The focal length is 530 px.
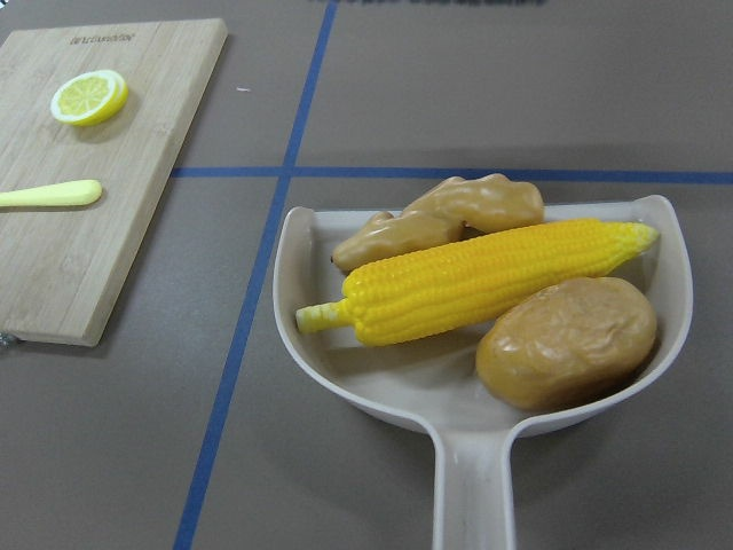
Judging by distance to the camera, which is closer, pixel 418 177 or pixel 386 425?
pixel 386 425

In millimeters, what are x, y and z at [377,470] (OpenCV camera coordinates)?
(6, 104, 288)

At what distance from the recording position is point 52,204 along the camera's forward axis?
40.5cm

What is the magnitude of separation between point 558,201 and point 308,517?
0.250 meters

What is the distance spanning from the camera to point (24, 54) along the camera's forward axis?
521mm

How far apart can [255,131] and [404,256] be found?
208 mm

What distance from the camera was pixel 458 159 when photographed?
38.8cm

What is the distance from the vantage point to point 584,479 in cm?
26.9

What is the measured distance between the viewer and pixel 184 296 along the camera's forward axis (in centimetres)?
36.6

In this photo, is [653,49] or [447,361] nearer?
[447,361]

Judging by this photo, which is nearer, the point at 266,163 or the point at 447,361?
the point at 447,361

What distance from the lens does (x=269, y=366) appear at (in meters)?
0.330

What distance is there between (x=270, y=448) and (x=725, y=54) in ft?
1.412

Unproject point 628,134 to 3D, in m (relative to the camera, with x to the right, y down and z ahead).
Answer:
(0.184, -0.101, 0.375)

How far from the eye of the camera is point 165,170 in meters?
0.421

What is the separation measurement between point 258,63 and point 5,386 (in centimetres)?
32.8

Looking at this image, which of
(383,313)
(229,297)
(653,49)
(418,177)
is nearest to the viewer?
(383,313)

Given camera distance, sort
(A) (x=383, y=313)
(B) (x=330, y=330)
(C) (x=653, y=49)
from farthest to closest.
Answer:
(C) (x=653, y=49), (B) (x=330, y=330), (A) (x=383, y=313)

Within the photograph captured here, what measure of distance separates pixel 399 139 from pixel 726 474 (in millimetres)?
293

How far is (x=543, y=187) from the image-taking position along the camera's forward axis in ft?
1.194

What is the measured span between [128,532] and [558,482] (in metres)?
0.233

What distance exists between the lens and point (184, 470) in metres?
0.305

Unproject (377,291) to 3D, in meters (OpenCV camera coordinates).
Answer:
(0.005, 0.007, 0.284)
